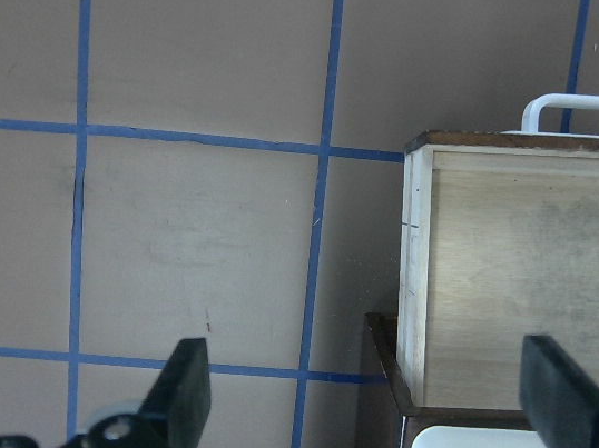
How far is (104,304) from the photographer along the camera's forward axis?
545 millimetres

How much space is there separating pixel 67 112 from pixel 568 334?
1.631 ft

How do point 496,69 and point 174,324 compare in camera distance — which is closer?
point 496,69

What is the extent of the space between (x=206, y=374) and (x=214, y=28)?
1.411 feet

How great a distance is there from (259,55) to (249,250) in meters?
0.194

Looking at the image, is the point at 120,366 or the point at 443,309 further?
the point at 120,366

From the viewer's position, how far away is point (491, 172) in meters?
0.408

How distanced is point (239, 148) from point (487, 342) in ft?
0.954

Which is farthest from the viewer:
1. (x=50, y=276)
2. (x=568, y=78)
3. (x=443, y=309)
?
(x=50, y=276)

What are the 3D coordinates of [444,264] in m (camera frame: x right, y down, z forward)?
(0.116, 0.032, 0.410)

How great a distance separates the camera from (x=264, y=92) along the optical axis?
1.678 ft

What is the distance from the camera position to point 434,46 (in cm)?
50.1

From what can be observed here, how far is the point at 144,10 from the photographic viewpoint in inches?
19.83

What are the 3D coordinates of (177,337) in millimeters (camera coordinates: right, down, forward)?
(-126, 117, 548)

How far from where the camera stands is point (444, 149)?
1.160 feet

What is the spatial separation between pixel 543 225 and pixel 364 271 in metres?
0.187

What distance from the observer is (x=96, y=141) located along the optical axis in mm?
522

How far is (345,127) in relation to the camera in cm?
51.4

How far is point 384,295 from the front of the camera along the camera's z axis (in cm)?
53.8

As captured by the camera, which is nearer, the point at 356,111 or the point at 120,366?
the point at 356,111

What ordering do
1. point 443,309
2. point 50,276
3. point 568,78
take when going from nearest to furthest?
point 443,309 < point 568,78 < point 50,276

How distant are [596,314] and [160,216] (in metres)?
0.406

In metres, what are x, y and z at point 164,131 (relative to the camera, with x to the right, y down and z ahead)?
(-0.133, -0.091, 0.518)
